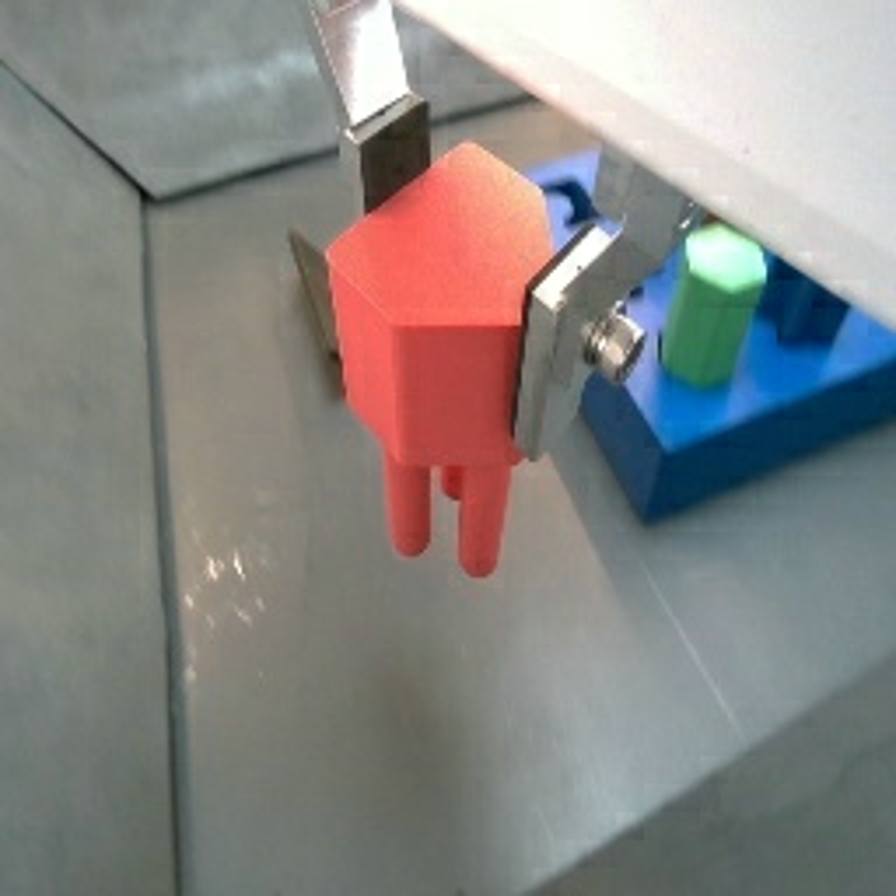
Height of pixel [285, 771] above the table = 0 millimetres.
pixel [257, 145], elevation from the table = 18 millimetres.
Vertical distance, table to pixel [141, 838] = 19 millimetres.
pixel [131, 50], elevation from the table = 82 millimetres.
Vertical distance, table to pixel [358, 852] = 0 millimetres.
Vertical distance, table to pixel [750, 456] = 20 millimetres.
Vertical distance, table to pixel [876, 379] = 39 millimetres.
